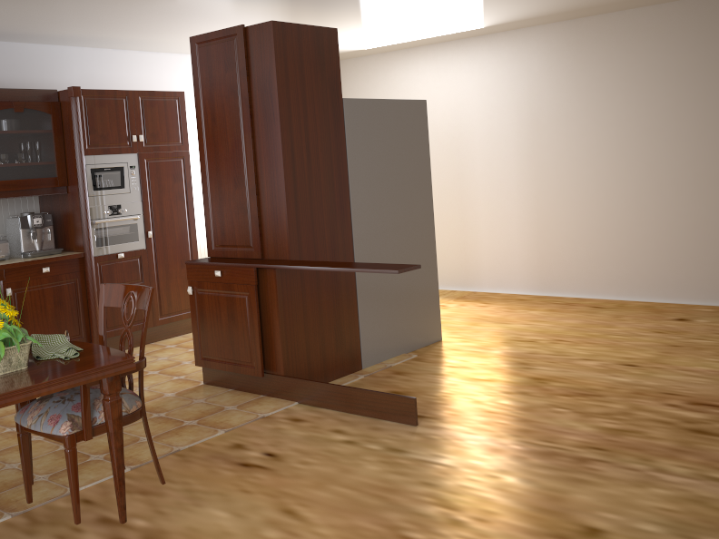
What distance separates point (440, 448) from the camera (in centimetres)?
379

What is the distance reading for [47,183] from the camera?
590 centimetres

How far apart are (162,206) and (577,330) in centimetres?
341

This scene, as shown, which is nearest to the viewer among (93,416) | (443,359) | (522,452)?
(93,416)

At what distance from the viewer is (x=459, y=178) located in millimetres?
7825

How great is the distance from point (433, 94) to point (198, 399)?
4.27 meters

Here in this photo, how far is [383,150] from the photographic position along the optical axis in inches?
211

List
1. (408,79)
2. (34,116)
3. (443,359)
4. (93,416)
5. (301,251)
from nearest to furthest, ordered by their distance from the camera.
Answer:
(93,416), (301,251), (443,359), (34,116), (408,79)

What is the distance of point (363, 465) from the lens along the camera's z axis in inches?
144

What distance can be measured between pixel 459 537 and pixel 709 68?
4.76 metres

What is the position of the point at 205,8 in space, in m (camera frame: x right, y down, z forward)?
(-1.04, -1.76, 5.32)

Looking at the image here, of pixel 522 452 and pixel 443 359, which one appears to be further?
pixel 443 359

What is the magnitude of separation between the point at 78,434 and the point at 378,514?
3.80 feet

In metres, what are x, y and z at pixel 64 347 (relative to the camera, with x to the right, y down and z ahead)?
(-1.03, 0.27, 2.85)

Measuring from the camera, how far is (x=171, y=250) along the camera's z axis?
6.62m

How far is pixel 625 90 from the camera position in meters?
6.63

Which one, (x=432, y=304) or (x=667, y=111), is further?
(x=667, y=111)

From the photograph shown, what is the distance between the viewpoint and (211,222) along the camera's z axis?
5.11m

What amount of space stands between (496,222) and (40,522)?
523cm

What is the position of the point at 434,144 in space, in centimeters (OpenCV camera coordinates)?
(75, -125, 796)

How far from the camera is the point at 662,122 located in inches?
255

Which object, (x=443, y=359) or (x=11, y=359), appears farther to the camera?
(x=443, y=359)

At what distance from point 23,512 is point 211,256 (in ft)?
6.82
